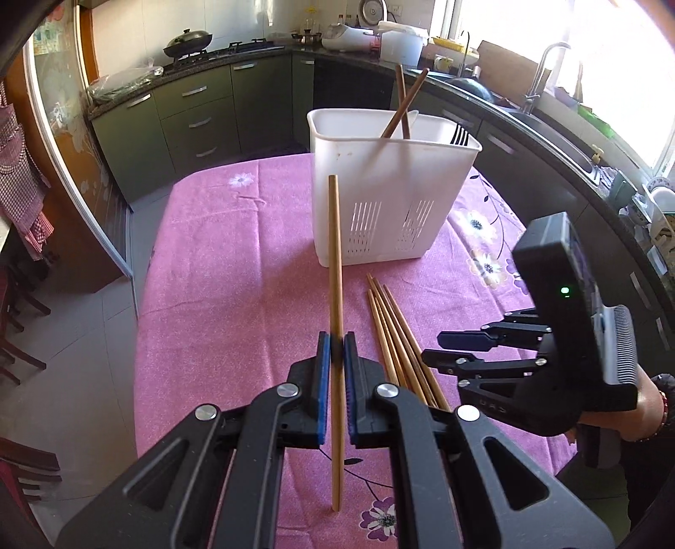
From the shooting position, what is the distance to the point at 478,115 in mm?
588

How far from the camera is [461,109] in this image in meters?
0.625

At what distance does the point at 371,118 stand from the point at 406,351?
0.218 m

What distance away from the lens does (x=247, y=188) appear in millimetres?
364

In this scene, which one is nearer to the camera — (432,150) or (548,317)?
(548,317)

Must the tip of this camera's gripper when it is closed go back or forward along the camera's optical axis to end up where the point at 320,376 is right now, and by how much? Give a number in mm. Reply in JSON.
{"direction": "back", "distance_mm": 42}

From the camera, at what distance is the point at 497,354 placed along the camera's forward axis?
0.777ft

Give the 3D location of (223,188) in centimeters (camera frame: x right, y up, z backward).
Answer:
(-17.5, 13.9, -36.5)

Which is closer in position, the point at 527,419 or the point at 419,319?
the point at 527,419

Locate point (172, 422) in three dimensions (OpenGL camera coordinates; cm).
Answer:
(-15.1, -13.6, -17.9)

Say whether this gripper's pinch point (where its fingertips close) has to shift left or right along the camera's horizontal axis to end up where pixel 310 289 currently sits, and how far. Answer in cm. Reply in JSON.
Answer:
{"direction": "left", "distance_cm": 2.5}

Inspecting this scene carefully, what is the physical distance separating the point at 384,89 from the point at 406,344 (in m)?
1.020

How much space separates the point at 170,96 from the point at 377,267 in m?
1.533

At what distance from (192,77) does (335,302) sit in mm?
1594

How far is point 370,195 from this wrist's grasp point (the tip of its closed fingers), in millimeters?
129

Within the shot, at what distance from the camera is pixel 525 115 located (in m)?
0.673

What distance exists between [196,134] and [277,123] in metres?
0.565

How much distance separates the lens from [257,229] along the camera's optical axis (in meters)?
0.317

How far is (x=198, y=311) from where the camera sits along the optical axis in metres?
0.247

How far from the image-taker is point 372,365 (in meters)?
0.097

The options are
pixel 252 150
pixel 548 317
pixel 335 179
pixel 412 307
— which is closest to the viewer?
pixel 548 317

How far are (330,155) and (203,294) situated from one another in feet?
0.647

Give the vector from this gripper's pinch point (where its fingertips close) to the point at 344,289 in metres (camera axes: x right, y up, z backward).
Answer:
(0.011, 0.021, -0.144)

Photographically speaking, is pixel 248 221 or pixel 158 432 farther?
pixel 248 221

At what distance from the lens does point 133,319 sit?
3.087ft

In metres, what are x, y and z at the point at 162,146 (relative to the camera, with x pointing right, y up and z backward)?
(-1.043, 0.785, -1.169)

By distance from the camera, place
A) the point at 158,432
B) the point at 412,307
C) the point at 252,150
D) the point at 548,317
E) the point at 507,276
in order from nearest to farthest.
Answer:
the point at 548,317
the point at 158,432
the point at 412,307
the point at 507,276
the point at 252,150
